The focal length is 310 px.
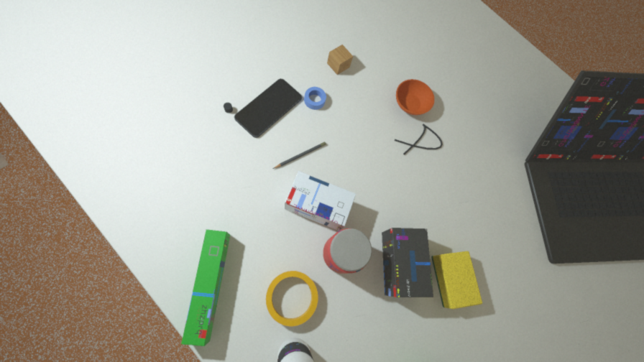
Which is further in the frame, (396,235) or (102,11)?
(102,11)

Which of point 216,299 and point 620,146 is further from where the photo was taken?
point 620,146

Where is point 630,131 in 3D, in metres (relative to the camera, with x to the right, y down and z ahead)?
(0.717, -0.114, 0.716)

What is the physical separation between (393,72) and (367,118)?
0.16m

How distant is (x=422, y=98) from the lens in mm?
768

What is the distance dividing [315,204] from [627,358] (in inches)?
28.83

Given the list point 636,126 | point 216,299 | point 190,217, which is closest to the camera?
point 216,299

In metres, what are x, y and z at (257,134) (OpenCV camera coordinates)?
(-0.143, -0.103, 0.684)

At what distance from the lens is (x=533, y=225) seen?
0.71 metres

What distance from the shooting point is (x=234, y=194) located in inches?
25.46

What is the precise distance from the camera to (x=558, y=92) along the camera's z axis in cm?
83.9

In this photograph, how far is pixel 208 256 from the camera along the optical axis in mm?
561

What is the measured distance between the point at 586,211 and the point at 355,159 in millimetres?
560

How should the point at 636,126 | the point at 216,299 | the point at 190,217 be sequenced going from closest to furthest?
the point at 216,299, the point at 190,217, the point at 636,126

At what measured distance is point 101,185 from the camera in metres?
0.62

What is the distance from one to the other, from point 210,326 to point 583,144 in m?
0.90

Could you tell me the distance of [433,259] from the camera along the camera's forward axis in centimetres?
64.8

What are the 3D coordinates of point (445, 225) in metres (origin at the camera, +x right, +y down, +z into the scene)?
(0.274, 0.098, 0.684)

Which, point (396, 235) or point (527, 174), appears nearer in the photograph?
point (396, 235)

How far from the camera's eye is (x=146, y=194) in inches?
24.58

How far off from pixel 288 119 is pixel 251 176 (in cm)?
16.0

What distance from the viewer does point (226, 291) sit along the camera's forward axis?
23.18 inches

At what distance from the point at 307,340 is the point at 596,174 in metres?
0.79
